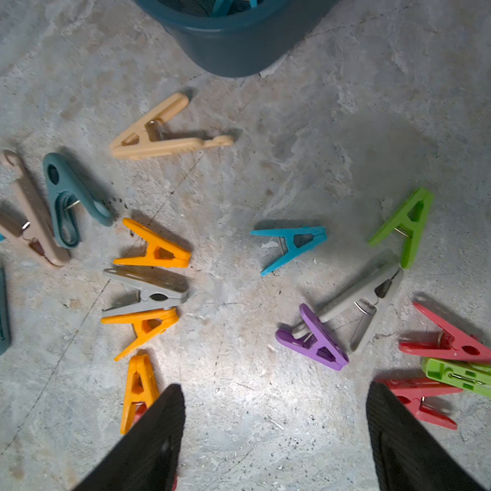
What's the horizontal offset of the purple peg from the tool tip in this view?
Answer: 3.1 cm to the right.
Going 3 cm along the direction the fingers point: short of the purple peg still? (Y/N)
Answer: Y.
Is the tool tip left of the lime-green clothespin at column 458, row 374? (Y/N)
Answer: Y.
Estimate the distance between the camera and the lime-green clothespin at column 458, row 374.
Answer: 17.0 cm.
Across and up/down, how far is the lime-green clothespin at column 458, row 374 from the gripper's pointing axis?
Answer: 11.7 cm to the right; 5.6 cm down.
